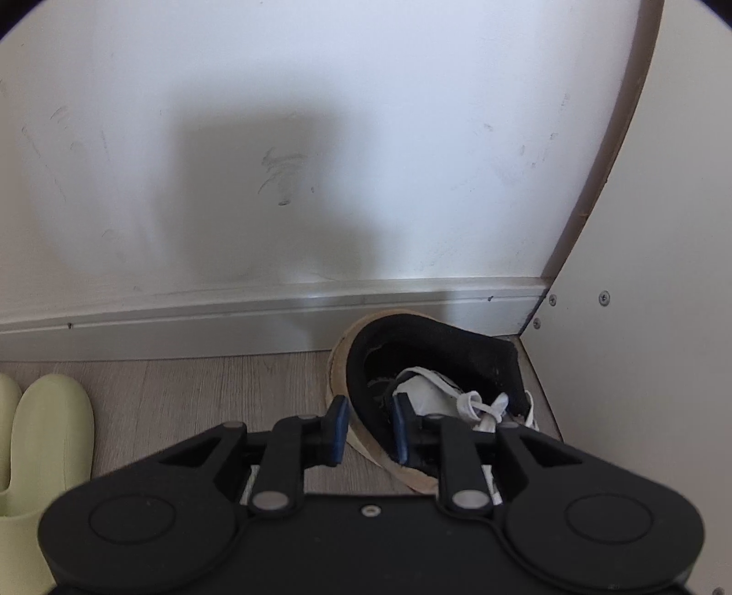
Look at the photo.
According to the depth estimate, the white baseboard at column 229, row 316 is 242 millimeters from the camera.
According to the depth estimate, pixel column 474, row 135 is 183 millimeters from the camera.
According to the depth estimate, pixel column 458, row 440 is 85 millimeters from the camera.
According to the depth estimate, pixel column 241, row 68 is 134 millimeters from the camera.
